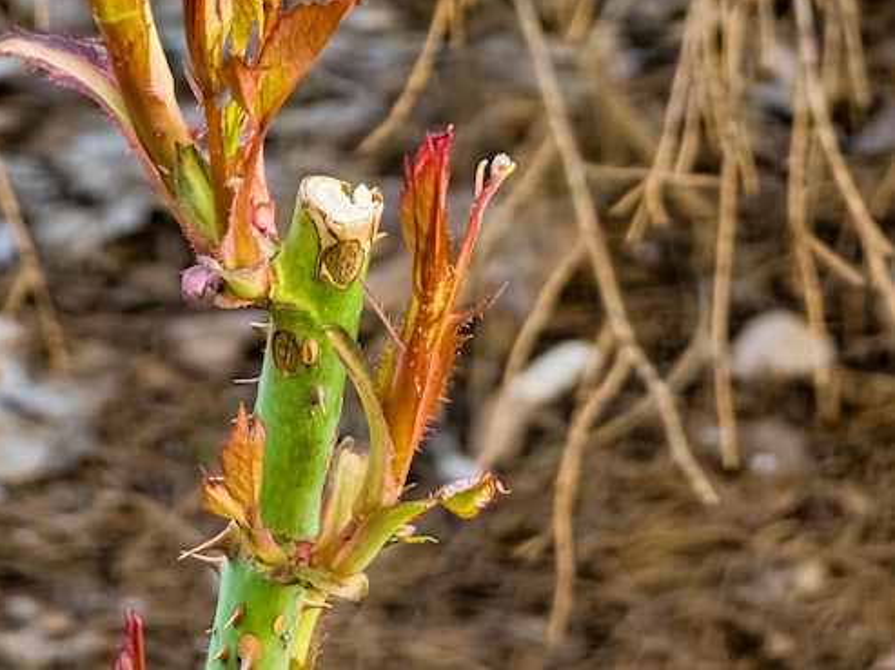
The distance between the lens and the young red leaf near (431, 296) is 25 centimetres.
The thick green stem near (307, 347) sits 26 centimetres from the camera.
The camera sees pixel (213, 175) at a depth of 25 centimetres.
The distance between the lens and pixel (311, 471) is 27 centimetres.
